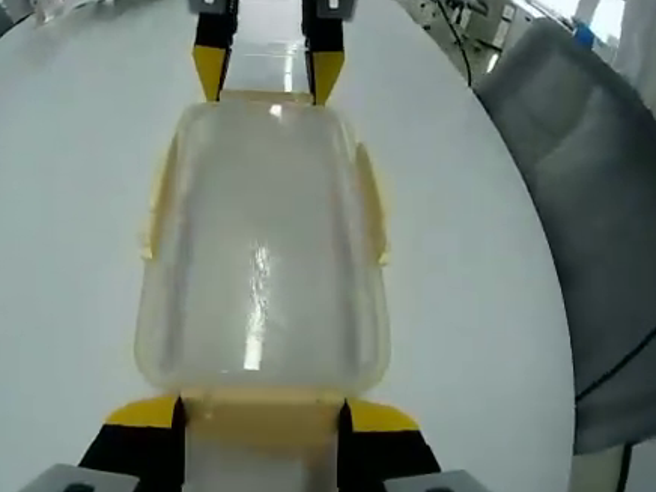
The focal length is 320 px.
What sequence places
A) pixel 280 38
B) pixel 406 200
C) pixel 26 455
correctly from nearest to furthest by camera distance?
1. pixel 26 455
2. pixel 406 200
3. pixel 280 38

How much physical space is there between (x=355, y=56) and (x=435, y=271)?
298 millimetres

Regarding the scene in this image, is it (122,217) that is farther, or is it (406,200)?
(406,200)

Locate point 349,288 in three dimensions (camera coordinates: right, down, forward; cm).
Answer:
(1.0, 1.9, 14.6)

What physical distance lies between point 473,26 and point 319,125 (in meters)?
3.959

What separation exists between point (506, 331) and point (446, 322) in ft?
0.182

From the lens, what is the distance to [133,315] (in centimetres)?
16.2

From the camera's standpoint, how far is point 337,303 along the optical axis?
142mm

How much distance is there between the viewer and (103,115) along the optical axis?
9.63 inches

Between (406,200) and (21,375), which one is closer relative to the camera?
(21,375)

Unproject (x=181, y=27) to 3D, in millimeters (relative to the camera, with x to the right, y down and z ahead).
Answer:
(-203, -338, 364)

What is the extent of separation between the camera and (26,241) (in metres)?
0.166

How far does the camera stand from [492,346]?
19.5cm

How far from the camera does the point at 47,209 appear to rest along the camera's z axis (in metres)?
0.183

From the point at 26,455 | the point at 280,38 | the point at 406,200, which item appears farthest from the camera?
the point at 280,38

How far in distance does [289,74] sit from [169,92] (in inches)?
5.13

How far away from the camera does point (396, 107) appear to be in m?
0.308

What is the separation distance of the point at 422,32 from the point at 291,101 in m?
0.449

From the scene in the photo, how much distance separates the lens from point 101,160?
21.5 cm

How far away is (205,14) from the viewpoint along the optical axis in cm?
13.6

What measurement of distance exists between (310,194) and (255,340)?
79mm

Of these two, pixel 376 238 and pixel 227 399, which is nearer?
pixel 227 399

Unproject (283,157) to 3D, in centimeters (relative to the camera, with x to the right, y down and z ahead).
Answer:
(-2.4, -5.0, 17.5)
